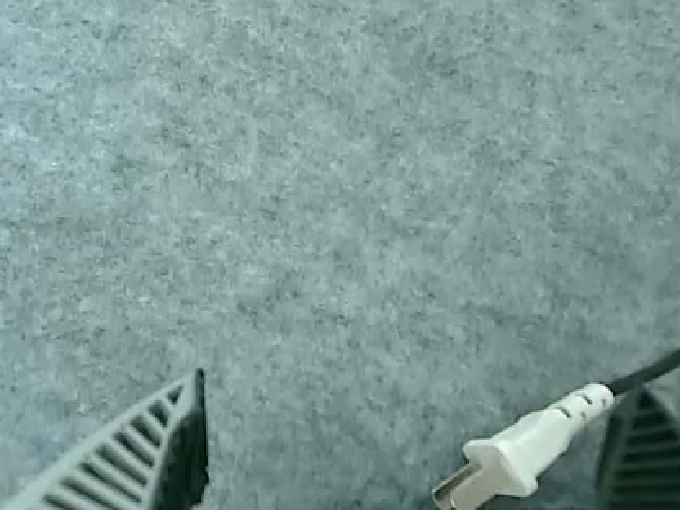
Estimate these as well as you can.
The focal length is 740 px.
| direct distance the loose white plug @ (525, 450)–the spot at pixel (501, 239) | 6.8 cm. |
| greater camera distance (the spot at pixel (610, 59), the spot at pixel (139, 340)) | The spot at pixel (610, 59). |
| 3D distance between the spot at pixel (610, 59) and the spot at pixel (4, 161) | 20.4 cm. |
